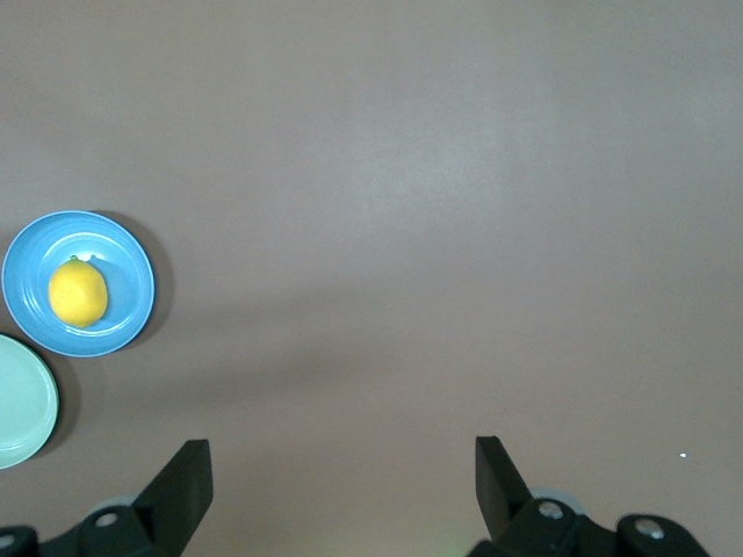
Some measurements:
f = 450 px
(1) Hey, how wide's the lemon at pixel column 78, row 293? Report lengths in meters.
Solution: 0.076 meters
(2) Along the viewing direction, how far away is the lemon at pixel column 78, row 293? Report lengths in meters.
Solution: 0.557 meters
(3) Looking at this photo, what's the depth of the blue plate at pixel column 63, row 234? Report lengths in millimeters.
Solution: 594 millimeters
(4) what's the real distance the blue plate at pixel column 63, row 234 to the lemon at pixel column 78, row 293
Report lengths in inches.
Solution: 3.8 inches
